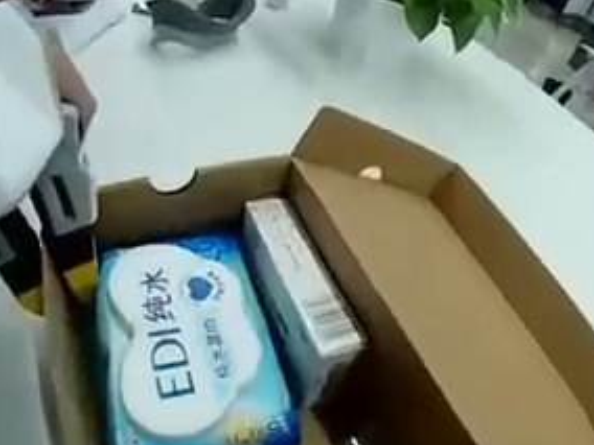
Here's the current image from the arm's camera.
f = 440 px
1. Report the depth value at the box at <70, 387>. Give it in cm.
Around 17 cm
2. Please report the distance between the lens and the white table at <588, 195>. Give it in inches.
Around 22 in
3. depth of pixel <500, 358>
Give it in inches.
Around 9 in
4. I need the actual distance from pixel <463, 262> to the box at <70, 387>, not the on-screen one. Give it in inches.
Around 10 in
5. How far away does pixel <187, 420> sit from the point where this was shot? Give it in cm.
Around 18 cm
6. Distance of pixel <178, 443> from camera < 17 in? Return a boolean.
True
